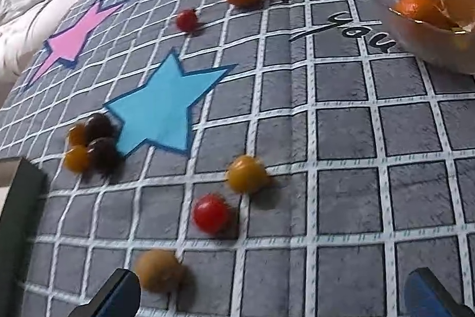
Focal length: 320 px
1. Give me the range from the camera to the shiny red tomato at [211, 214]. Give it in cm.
16.5 cm.
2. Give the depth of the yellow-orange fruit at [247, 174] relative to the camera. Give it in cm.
16.8 cm.
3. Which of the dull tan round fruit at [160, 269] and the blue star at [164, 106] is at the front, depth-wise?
The dull tan round fruit.
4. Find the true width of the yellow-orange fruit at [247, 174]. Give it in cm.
2.1 cm.
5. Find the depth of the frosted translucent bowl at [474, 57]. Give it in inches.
5.9 in.
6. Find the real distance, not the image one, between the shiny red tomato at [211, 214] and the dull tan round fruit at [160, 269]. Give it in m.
0.040 m.
